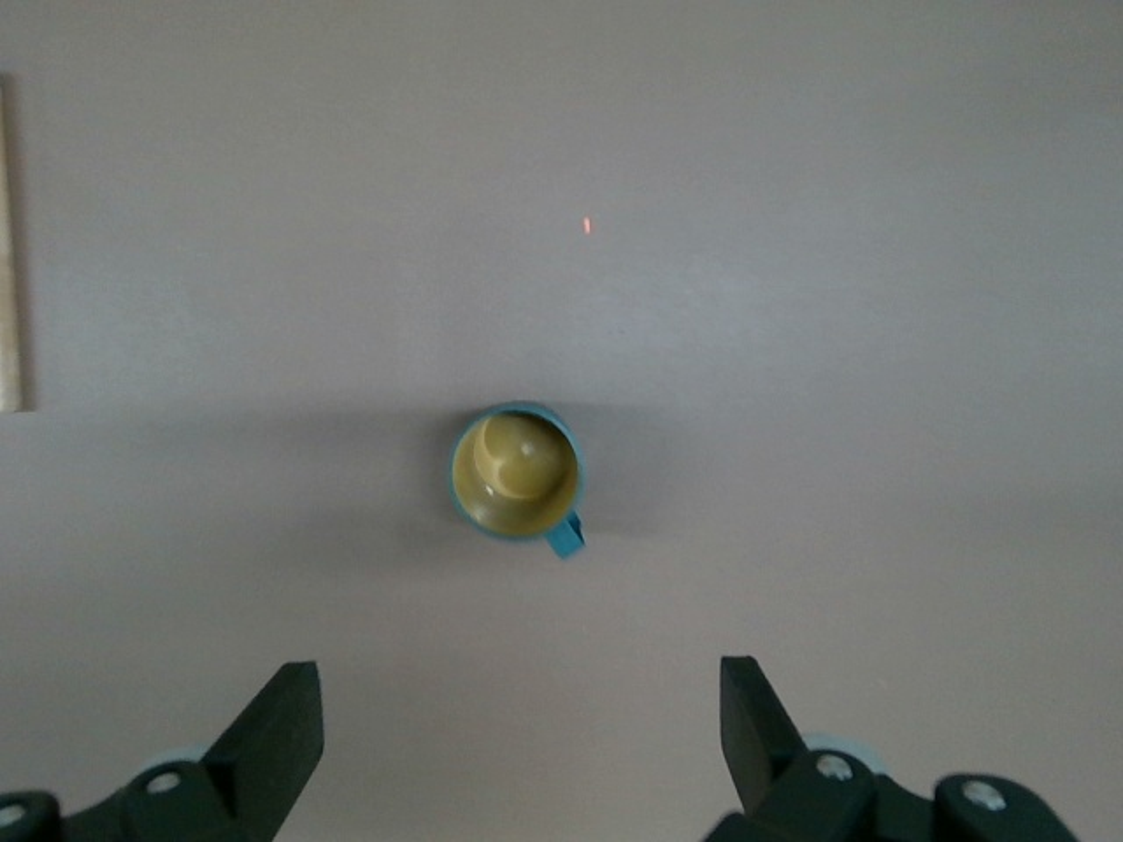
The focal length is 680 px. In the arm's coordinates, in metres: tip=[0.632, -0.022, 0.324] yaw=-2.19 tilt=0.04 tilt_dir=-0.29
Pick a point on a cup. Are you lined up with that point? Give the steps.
Cup: at (516, 465)
Spot straight below the gripper: (552, 467)
Error right in the image ≈ -0.026 m
Error up in the image ≈ 0.001 m
Image right, in the arm's axes = (cos(yaw), sin(yaw)) = (cos(-2.19), sin(-2.19)) = (-0.580, -0.814)
Image up, in the arm's axes = (-sin(yaw), cos(yaw)) = (0.814, -0.580)
Move = error right × image right + error up × image up = -0.026 × (-0.580, -0.814) + 0.001 × (0.814, -0.580) = (0.016, 0.021) m
Goal = tip + move = (0.632, -0.022) + (0.016, 0.021) = (0.648, -0.001) m
Distance to move = √(0.016² + 0.021²) = 0.026 m
Lined up (within 0.02 m)? 0.026 ≥ 0.02, so no
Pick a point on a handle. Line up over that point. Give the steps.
Handle: at (567, 539)
Spot straight below the gripper: (552, 467)
Error right in the image ≈ 0.010 m
Error up in the image ≈ -0.050 m
Image right, in the arm's axes = (cos(yaw), sin(yaw)) = (cos(-2.19), sin(-2.19)) = (-0.580, -0.814)
Image up, in the arm's axes = (-sin(yaw), cos(yaw)) = (0.814, -0.580)
Move = error right × image right + error up × image up = 0.010 × (-0.580, -0.814) + (-0.050) × (0.814, -0.580) = (-0.046, 0.021) m
Goal = tip + move = (0.632, -0.022) + (-0.046, 0.021) = (0.586, -0.001) m
Distance to move = √((-0.046)² + 0.021²) = 0.051 m
Lined up to begin with (within 0.02 m)? 0.051 ≥ 0.02, so no
